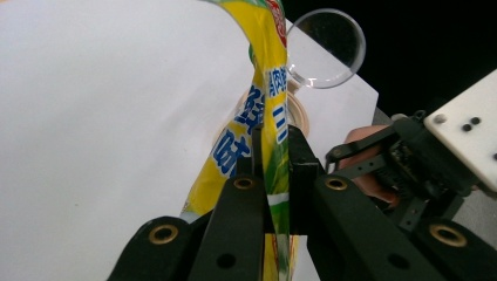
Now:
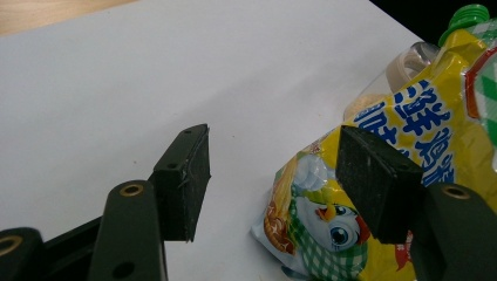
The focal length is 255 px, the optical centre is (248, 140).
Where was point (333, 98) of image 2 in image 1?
[202, 125]
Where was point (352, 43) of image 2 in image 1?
[228, 50]
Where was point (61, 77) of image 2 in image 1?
out of view
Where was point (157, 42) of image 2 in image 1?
out of view
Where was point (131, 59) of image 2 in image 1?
out of view
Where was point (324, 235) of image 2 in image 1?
out of view
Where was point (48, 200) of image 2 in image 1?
out of view
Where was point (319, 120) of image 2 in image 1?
[185, 155]
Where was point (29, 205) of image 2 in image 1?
out of view
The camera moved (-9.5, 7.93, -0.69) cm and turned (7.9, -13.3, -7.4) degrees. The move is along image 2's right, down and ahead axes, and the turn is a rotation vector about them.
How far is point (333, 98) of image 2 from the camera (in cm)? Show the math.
Same point in image 1: (202, 125)
Lens distortion: small
Corrected for the turn = (202, 125) rotated by (-7.9, 13.3, 7.4) degrees = (262, 158)
Disparity in x = 262 - 333 = -71 px
Pixels from centre = 262 - 248 = 14 px
Depth = (focal length * move right - pixels from centre * move ahead) / disparity = (255 * (-9.5) - 14 * (-0.69)) / (-71) = (-2422.5 - (-9.66)) / (-71) = -2412.84 / (-71) = 34.0 cm
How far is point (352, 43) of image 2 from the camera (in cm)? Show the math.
Same point in image 1: (228, 50)
Lens distortion: small
Corrected for the turn = (228, 50) rotated by (-7.9, 13.3, 7.4) degrees = (296, 89)
Disparity in x = 296 - 352 = -56 px
Pixels from centre = 296 - 248 = 48 px
Depth = (focal length * move right - pixels from centre * move ahead) / disparity = (255 * (-9.5) - 48 * (-0.69)) / (-56) = (-2422.5 - (-33.12)) / (-56) = -2389.38 / (-56) = 42.7 cm
